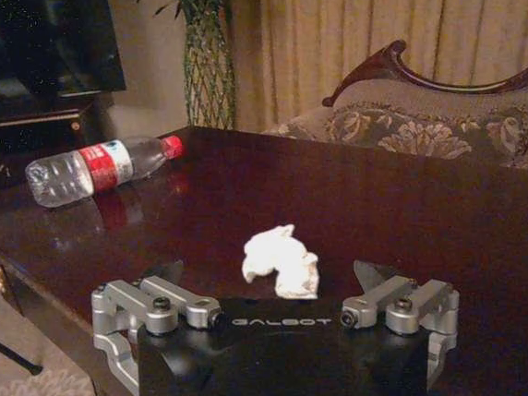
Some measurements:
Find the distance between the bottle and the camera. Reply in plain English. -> Measured from the camera, the bottle is 44.1 centimeters away.
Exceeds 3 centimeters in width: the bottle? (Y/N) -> Y
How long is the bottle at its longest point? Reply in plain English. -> The real-world length of the bottle comes to approximately 20.8 centimeters.
